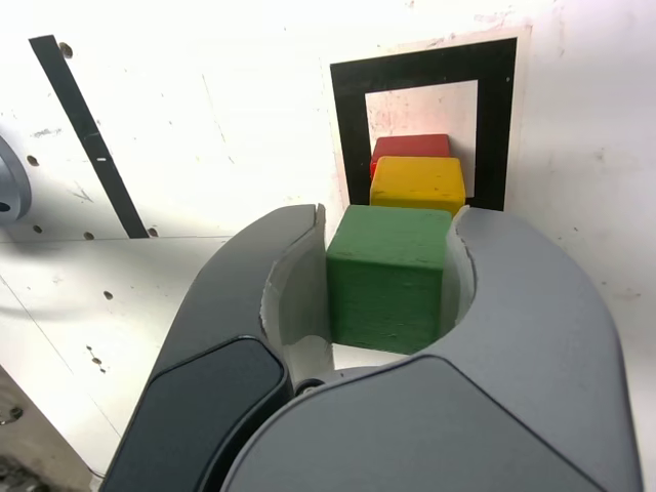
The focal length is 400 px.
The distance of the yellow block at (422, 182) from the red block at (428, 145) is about 5.5 cm.
